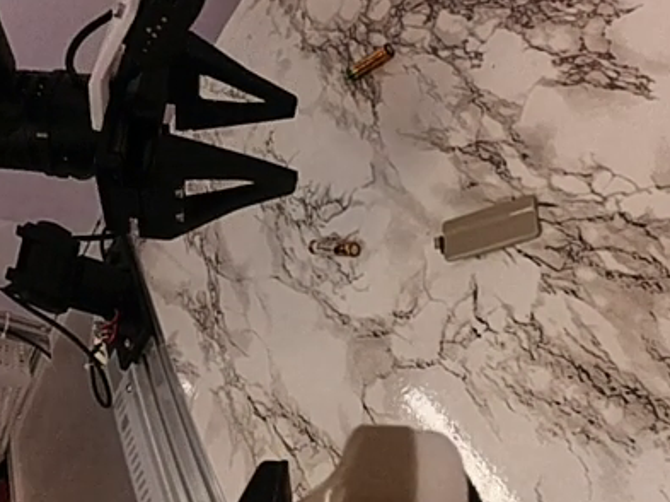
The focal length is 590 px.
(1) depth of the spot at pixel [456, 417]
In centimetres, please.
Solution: ~29.3 cm
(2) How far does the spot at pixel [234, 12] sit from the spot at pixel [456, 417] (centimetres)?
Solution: ~56.5 cm
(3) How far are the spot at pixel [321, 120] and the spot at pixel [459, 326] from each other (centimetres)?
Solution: ~22.4 cm
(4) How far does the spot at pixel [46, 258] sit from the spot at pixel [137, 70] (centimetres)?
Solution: ~38.3 cm
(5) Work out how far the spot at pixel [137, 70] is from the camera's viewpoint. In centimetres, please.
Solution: ~25.6 cm
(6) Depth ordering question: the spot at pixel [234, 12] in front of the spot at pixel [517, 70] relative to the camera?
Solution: Nope
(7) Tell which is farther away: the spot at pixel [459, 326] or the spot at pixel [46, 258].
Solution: The spot at pixel [46, 258]
